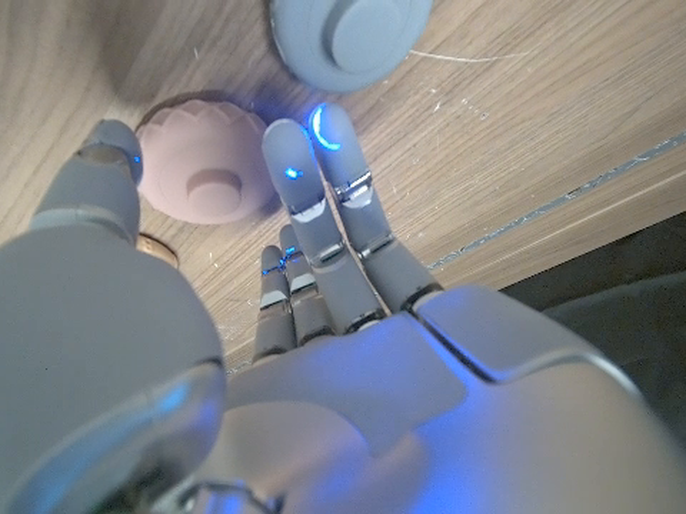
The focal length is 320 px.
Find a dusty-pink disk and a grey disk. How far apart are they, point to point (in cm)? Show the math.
Dusty-pink disk: at (200, 162), depth ≈ 14.9 cm
Grey disk: at (349, 34), depth ≈ 10.9 cm
Offset in the image plane ≈ 7.0 cm
Depth offset = 14.9 − 10.9 = 4.0 cm
Distance = √(offset in the image plane² + depth offset²) = √(7.0² + 4.0²) = 8.1 cm
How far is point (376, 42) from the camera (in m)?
0.113
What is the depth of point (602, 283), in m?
0.481
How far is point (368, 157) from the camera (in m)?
0.201
